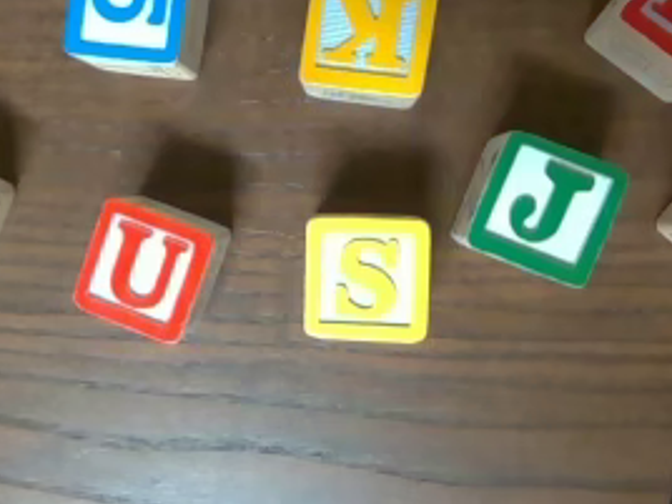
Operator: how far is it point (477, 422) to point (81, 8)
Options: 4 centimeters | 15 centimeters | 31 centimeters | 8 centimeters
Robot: 15 centimeters
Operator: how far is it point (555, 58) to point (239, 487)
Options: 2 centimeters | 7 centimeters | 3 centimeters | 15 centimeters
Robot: 15 centimeters
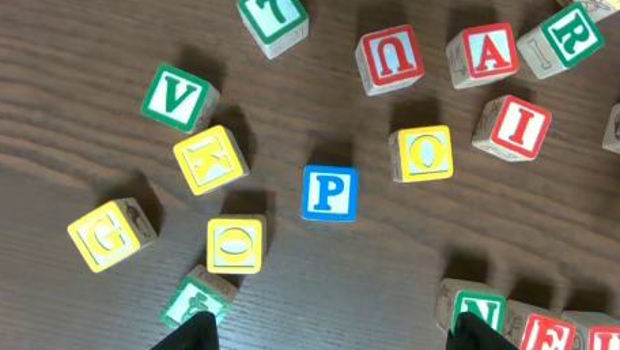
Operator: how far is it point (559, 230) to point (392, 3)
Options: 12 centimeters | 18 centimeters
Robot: 18 centimeters
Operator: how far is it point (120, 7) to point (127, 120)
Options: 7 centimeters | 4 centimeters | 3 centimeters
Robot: 7 centimeters
